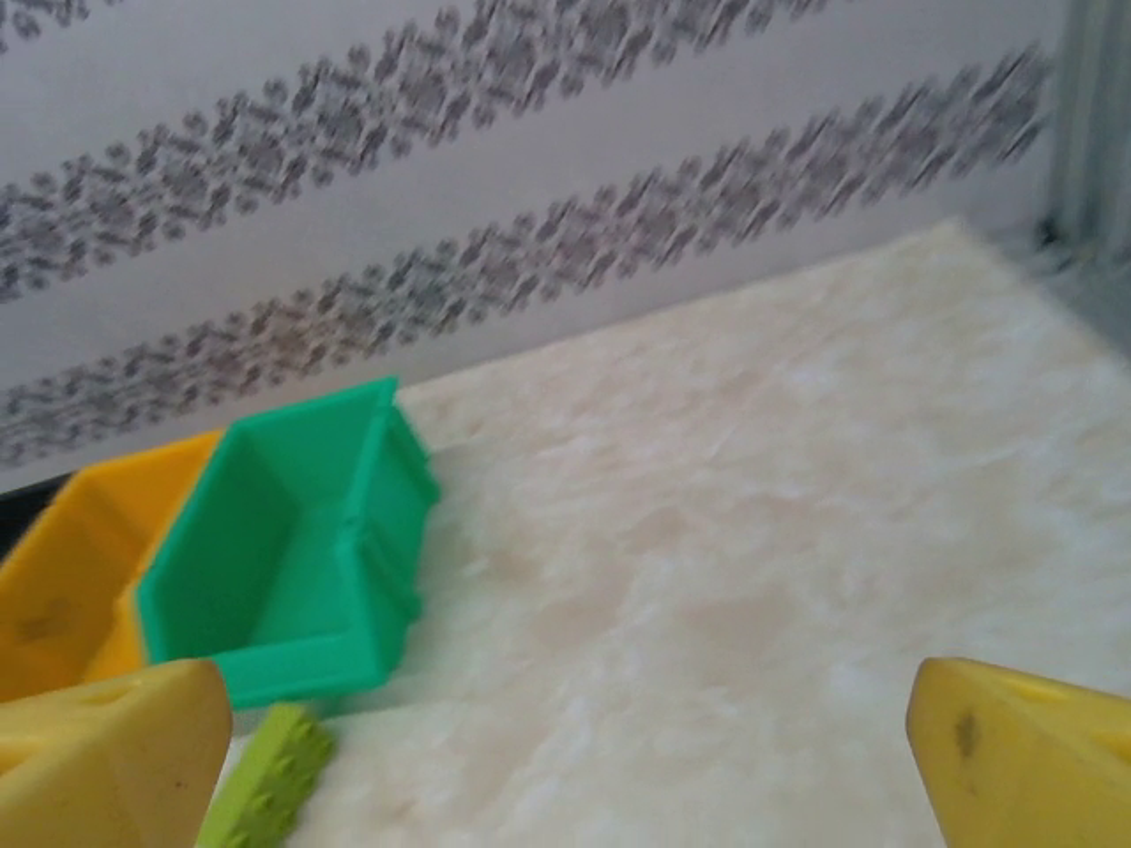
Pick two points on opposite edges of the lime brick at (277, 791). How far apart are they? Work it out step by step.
True span ~ 3.6 cm
Opposite edges: (234, 769), (305, 806)
Span in the image = sqrt((305 - 234)**2 + (806 - 769)**2) = 80 px
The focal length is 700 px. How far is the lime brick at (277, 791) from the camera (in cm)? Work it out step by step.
Depth = focal length * true span / span in the image = 700 * 3.6 / 80 = 31.5 cm
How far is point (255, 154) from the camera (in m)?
0.456
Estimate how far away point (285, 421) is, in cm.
44.2
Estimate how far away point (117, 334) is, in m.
0.538
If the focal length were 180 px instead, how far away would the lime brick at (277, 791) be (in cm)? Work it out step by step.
Depth = focal length * true span / span in the image = 180 * 3.6 / 80 = 8.1 cm
